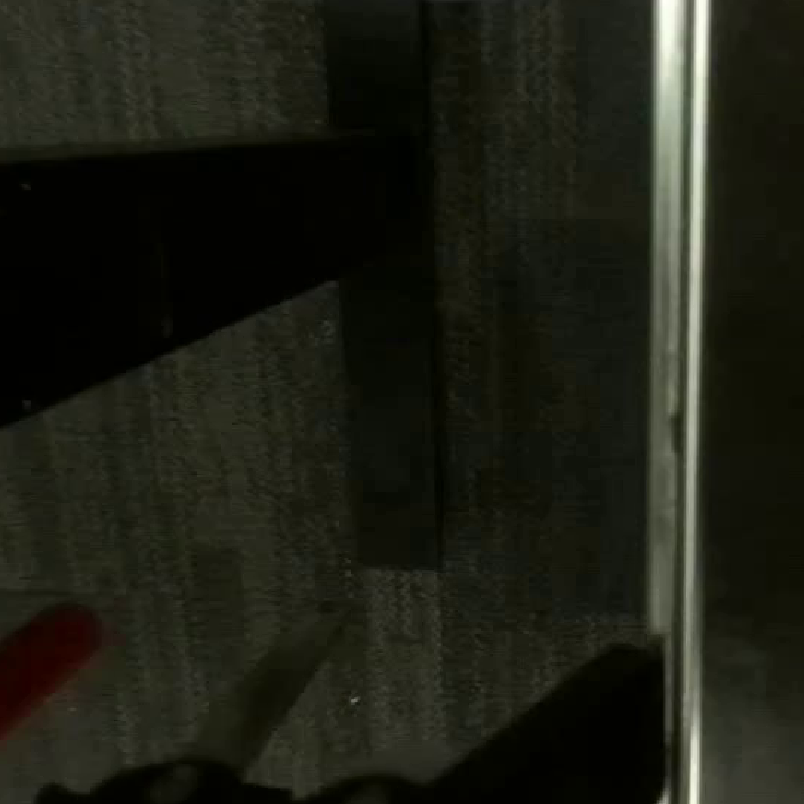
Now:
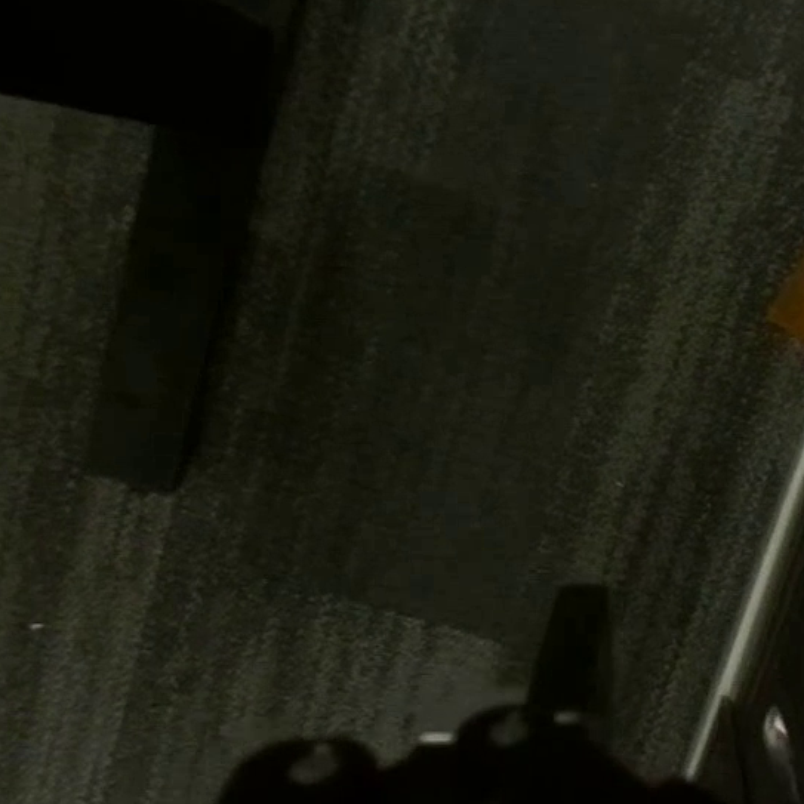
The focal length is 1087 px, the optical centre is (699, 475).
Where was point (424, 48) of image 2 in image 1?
[542, 96]
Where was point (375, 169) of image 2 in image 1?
[529, 223]
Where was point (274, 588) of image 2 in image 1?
[542, 619]
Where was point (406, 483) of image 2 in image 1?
[632, 498]
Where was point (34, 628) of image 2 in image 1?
[354, 702]
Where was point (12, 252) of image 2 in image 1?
[244, 390]
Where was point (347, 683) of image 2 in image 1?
hidden
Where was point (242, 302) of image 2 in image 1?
[446, 378]
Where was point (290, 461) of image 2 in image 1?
[526, 506]
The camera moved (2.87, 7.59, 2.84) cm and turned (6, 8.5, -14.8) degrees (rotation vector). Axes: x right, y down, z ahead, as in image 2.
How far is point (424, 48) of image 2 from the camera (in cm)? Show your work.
Match in image 1: (542, 96)
Lens distortion: small
Without the rotation = (542, 96) rotated by (-6, -8.5, 14.8) degrees = (471, 163)
Parallax in y = 163 - 48 = 115 px
Pixels from centre = 163 - 475 = -312 px
Depth = (focal length · move down - pixels from centre · move ahead) / parallax = (1087 · 7.59 - (-312) · 2.84) / 115 = (8250.33 - (-886.08)) / 115 = 9136.41 / 115 = 79.4 cm
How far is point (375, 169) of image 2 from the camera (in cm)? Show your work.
Match in image 1: (529, 223)
Lens distortion: small
Without the rotation = (529, 223) rotated by (-6, -8.5, 14.8) degrees = (423, 278)
Parallax in y = 278 - 169 = 109 px
Pixels from centre = 278 - 475 = -197 px
Depth = (focal length · move down - pixels from centre · move ahead) / parallax = (1087 · 7.59 - (-197) · 2.84) / 109 = (8250.33 - (-559.48)) / 109 = 8809.81 / 109 = 80.8 cm
